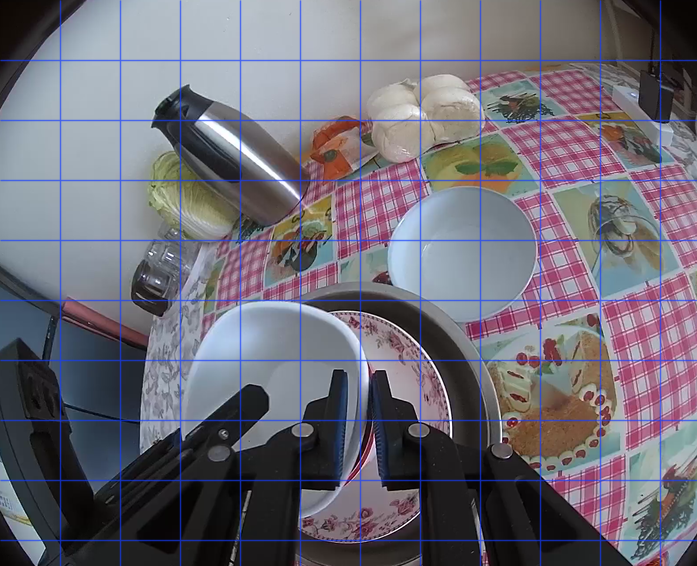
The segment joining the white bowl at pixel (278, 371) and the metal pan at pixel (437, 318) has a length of 10.8 cm.
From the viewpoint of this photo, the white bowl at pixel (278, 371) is 16.4 cm away.
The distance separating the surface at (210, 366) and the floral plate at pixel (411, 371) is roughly 13.6 cm.
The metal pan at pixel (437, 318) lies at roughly 16.8 cm from the camera.
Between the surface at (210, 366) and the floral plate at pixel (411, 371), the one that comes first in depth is the surface at (210, 366).
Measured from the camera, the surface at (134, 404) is 99.8 cm away.
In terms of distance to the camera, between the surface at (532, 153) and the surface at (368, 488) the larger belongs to the surface at (532, 153).
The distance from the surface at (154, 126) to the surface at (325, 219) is 30.2 cm.
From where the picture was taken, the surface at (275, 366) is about 16.4 cm away.
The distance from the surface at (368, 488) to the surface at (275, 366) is 11.6 cm.
